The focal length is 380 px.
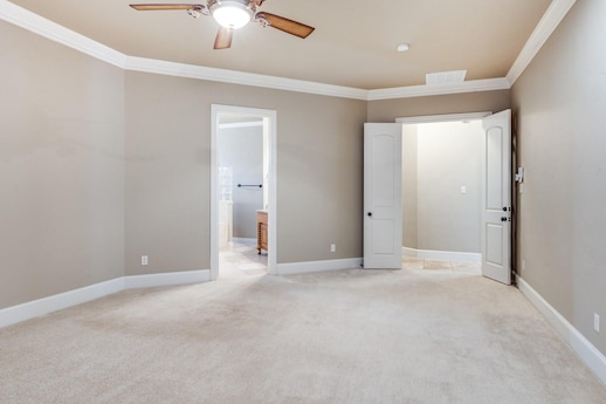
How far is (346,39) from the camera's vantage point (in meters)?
4.05

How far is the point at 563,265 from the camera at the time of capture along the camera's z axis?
320 centimetres

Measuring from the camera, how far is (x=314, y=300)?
420cm

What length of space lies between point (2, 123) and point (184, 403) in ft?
9.60

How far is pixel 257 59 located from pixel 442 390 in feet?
12.9

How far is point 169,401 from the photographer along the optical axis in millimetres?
2091

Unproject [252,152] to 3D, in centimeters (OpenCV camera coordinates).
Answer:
(-124, -118, 922)

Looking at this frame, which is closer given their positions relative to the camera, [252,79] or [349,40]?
[349,40]

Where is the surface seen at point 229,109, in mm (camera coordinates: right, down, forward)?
(-1000, -1251, 5192)

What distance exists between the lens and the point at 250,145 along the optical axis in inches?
364

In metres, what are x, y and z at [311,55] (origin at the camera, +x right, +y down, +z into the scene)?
(0.10, -1.70, 4.52)

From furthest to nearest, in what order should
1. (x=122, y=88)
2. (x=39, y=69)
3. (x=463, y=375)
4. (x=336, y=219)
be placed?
(x=336, y=219) > (x=122, y=88) > (x=39, y=69) > (x=463, y=375)

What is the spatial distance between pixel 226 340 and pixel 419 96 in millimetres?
4609

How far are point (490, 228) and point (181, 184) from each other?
13.8 feet

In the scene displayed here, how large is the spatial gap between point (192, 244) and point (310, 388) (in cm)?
312

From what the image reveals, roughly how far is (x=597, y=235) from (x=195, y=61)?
14.2ft

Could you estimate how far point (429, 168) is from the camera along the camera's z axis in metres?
7.11

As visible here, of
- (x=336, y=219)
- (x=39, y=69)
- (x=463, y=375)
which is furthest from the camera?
(x=336, y=219)

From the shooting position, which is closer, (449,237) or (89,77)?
(89,77)

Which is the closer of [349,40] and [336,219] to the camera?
[349,40]

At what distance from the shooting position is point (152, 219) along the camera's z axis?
4710 mm

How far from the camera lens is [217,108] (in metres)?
5.10

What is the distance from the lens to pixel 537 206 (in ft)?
13.0
